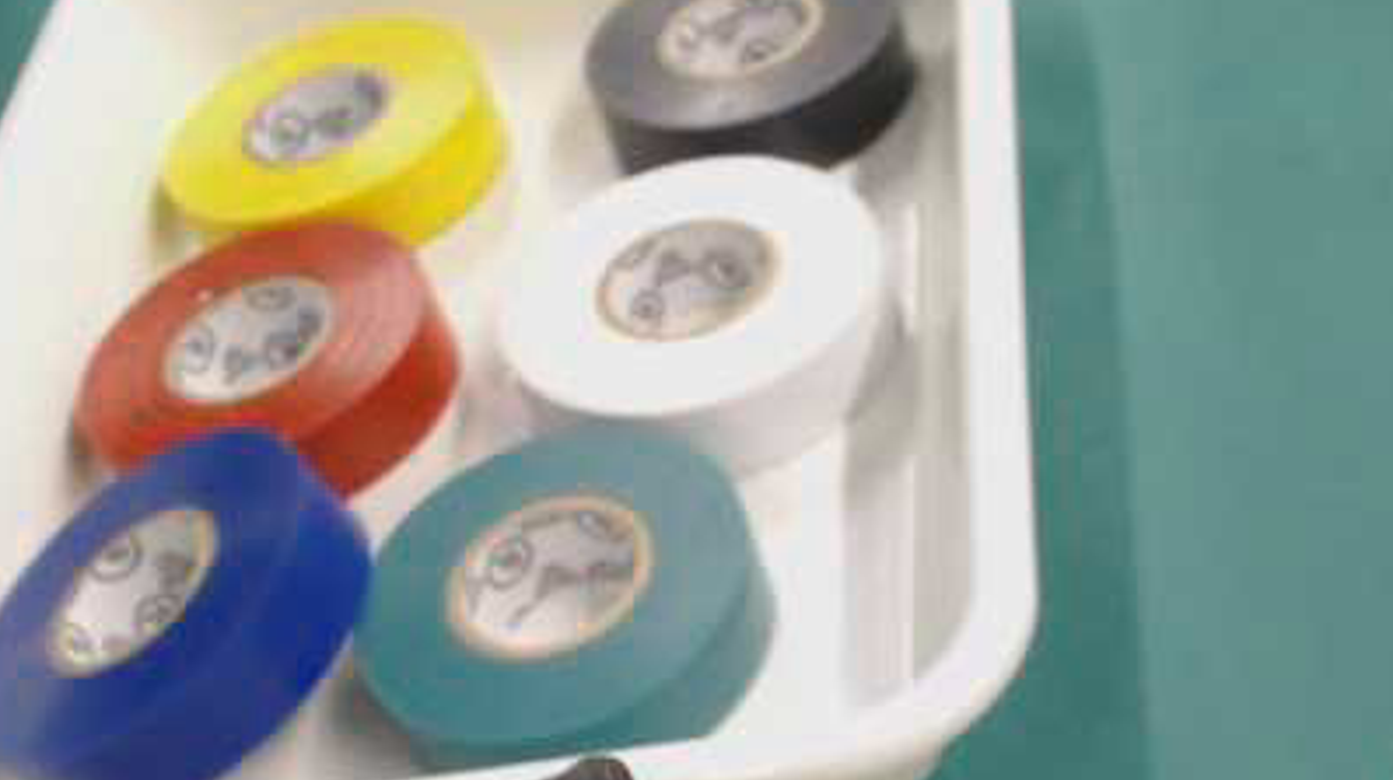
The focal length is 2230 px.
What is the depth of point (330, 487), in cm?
40.7
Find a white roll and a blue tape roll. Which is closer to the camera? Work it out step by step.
White roll: pixel (708, 306), depth ≈ 43.6 cm
Blue tape roll: pixel (187, 610), depth ≈ 38.3 cm
Compare the depths: 38.3 < 43.6
Closer: blue tape roll
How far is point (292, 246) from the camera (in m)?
0.471
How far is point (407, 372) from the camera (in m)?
0.442
